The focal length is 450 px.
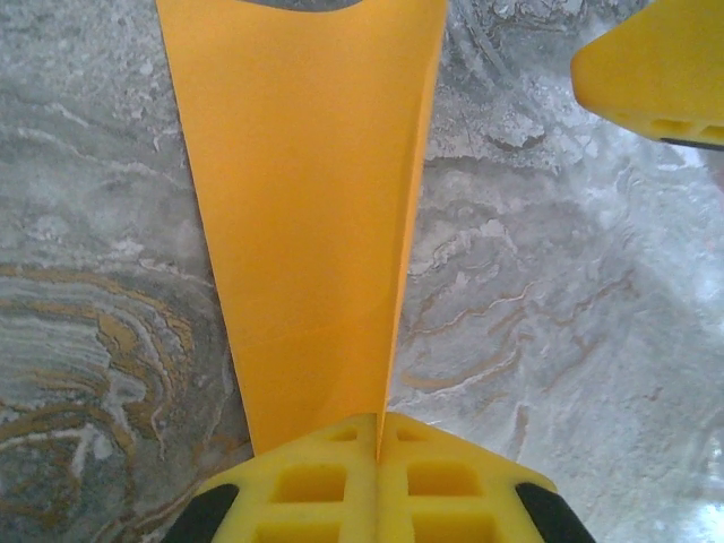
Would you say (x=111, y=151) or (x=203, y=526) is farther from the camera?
(x=111, y=151)

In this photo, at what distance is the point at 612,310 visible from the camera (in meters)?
0.19

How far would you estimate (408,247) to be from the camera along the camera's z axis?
0.470ft

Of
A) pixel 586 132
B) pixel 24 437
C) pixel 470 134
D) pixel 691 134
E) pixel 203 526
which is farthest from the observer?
pixel 586 132

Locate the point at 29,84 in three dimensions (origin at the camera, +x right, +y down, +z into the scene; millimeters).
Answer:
(-76, -43, 99)

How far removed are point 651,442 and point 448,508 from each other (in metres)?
0.17

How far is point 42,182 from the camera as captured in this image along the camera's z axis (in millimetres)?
96

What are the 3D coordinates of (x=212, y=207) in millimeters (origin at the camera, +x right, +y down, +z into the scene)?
(-40, -16, 113)

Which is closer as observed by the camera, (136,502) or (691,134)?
(136,502)

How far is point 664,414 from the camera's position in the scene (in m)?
0.19

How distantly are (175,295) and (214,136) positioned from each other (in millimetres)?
44

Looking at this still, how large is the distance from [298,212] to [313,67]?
0.159 feet

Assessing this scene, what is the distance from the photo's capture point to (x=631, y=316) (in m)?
0.20

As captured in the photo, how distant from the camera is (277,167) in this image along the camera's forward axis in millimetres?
124

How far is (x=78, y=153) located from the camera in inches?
3.97

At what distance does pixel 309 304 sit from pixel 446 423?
0.184 feet

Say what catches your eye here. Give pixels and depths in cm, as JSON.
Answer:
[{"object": "paper plane", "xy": [306, 215], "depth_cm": 12.5}]

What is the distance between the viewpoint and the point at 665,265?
227mm
